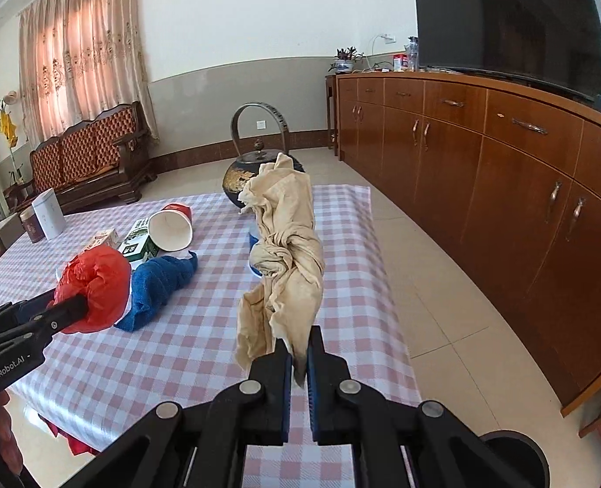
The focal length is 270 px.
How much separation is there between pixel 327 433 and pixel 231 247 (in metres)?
0.352

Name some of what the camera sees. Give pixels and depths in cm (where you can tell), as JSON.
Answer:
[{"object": "knotted beige cloth", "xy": [288, 260], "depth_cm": 13.4}, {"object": "wooden sideboard", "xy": [512, 173], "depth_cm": 63.5}, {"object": "dark round bin", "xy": [516, 457]}]

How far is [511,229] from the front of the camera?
67.8cm

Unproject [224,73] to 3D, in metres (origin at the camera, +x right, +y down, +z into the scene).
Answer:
(-0.700, -1.632, 2.112)

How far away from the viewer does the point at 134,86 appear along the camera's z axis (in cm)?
191.3

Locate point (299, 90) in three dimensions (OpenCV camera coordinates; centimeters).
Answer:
(-0.5, -150.6, 233.2)

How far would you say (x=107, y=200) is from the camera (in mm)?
1948

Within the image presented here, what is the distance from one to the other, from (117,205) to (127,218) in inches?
69.83

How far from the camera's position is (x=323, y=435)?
60 mm

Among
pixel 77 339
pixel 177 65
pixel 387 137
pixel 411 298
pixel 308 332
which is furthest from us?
pixel 177 65

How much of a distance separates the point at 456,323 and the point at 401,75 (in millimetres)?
1151

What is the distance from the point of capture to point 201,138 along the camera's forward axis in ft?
7.908

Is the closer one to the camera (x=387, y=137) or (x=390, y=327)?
(x=390, y=327)

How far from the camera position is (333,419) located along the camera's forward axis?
63 mm

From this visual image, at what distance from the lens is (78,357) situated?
0.220 metres

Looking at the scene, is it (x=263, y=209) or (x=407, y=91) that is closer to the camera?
(x=263, y=209)

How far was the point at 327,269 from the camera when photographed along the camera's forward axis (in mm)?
331

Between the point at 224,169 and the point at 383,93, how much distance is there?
1503 millimetres
